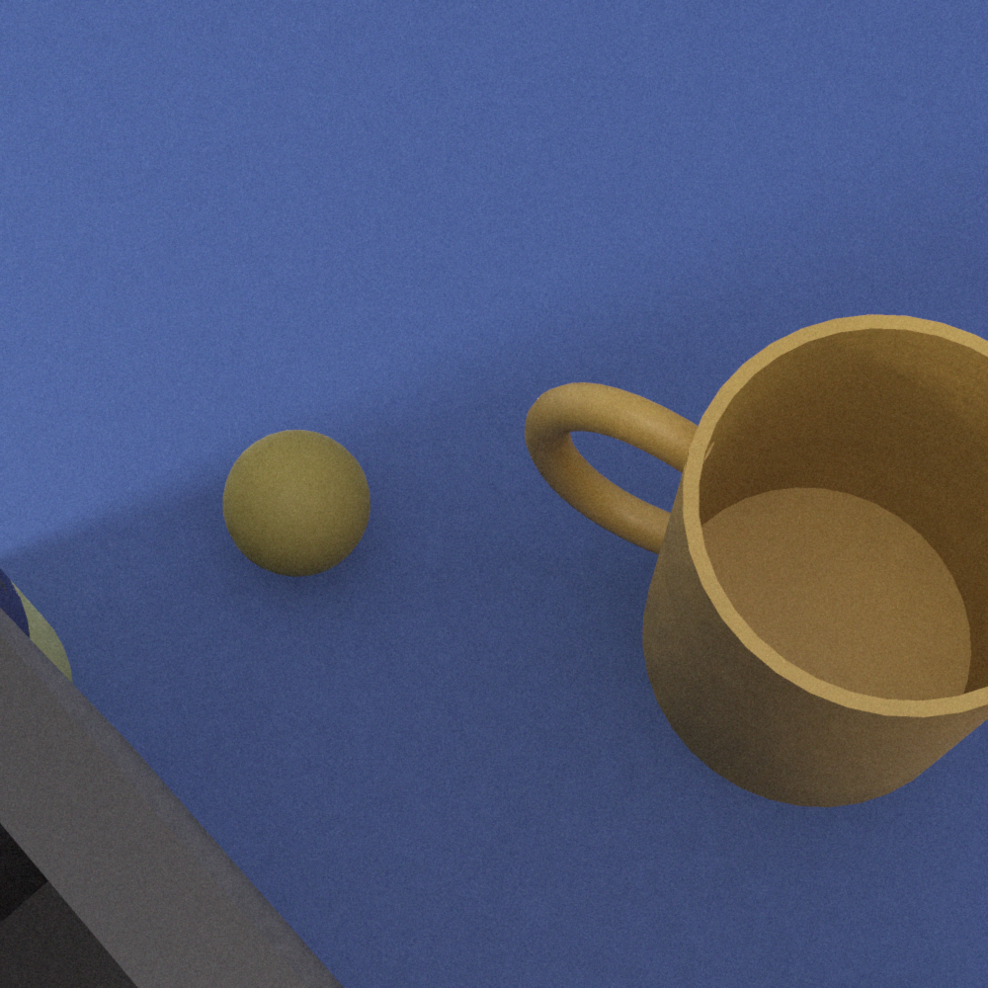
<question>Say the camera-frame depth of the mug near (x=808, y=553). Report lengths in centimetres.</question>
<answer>It's roughly 41.0cm from the lens.</answer>
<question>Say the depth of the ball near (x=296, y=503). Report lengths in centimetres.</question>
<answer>It's roughly 38.3cm from the lens.</answer>
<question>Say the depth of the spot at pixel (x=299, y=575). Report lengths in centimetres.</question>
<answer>It's roughly 39.7cm from the lens.</answer>
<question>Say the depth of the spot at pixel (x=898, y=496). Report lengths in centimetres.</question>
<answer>It's roughly 40.4cm from the lens.</answer>
